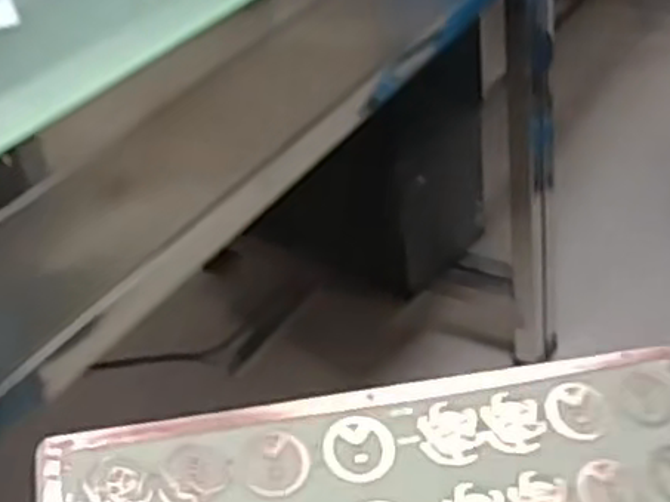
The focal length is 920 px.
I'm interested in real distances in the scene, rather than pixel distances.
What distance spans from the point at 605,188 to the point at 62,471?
69.43 inches

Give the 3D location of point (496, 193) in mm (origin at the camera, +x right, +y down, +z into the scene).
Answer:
(233, -83, 1311)

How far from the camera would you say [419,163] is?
3.714 feet

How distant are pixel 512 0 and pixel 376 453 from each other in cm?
66.0

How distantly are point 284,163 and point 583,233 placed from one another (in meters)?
1.499

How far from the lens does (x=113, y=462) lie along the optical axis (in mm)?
398

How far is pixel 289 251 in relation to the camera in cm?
147.7

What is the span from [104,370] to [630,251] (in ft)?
3.852

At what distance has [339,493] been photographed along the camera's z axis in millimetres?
404

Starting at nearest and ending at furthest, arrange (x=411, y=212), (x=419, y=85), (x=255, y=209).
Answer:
(x=255, y=209)
(x=419, y=85)
(x=411, y=212)

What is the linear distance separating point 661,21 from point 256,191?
5.485 feet

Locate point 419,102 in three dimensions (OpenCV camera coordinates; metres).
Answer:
(0.100, -0.176, 1.075)

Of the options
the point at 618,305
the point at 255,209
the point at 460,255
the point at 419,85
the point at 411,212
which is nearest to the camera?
the point at 255,209

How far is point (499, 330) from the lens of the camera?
1253 mm

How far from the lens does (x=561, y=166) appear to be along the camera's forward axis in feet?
6.900

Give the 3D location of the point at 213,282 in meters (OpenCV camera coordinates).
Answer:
(-0.189, 0.046, 1.483)

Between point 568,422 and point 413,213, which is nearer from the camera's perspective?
point 568,422

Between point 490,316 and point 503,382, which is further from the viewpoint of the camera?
point 490,316

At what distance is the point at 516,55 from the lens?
1001mm

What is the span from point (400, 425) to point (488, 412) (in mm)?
44

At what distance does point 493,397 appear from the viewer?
44.2 cm

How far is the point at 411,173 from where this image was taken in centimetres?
113.1

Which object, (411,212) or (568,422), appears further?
(411,212)
